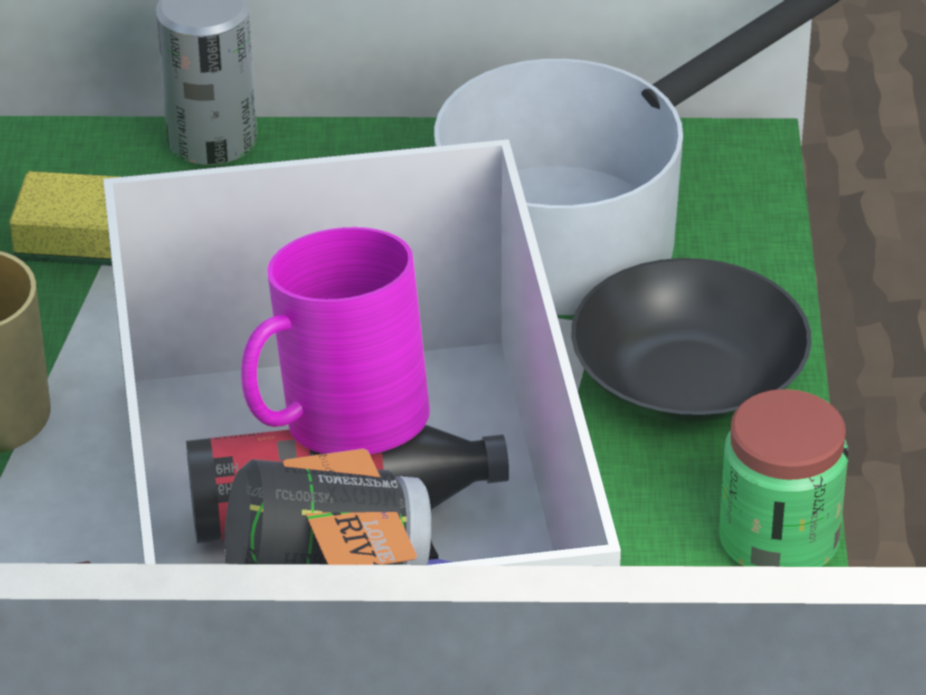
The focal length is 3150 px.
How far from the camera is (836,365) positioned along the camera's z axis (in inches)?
132.73

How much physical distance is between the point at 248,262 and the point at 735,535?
366 millimetres

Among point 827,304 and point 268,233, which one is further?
point 827,304

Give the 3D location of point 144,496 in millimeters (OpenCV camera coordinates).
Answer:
(-179, 84, 1772)

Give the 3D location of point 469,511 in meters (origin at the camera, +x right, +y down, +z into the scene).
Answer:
(0.004, 0.104, 2.001)

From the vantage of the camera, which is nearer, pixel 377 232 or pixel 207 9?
pixel 377 232

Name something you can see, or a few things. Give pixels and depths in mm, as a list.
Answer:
- jar [783,480]: 1905 mm
- bowl [690,337]: 2126 mm

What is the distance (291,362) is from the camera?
6.280ft

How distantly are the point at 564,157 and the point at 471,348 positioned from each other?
21.1cm

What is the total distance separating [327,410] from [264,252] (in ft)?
0.551

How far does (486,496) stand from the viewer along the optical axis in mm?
2012

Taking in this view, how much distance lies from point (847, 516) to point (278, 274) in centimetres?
138.1

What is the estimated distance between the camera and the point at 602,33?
7.664 ft

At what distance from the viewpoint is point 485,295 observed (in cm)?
209.6

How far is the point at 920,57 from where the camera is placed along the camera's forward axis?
12.453 ft

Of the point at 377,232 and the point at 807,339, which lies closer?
the point at 377,232

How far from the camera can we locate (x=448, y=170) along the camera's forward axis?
6.636ft

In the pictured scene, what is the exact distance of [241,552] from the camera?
1.820m
